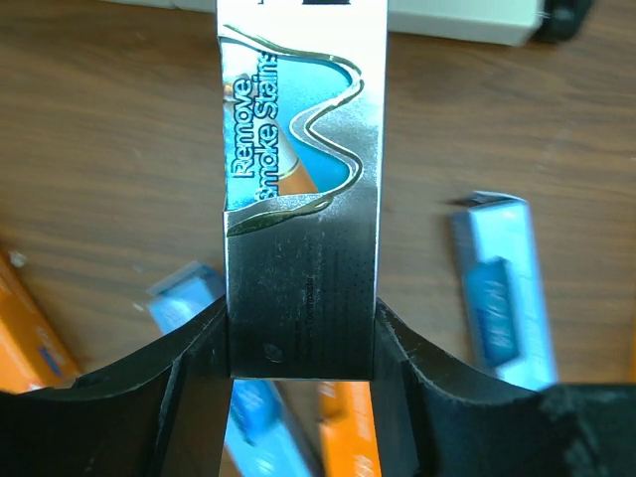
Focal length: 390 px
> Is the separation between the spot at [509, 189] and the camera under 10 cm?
no
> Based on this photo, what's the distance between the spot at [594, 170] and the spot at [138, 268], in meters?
0.317 m
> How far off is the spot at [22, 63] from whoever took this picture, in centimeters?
25.8 cm
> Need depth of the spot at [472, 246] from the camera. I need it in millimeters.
232 mm
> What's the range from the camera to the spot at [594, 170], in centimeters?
26.1 cm
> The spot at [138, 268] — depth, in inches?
10.3 in
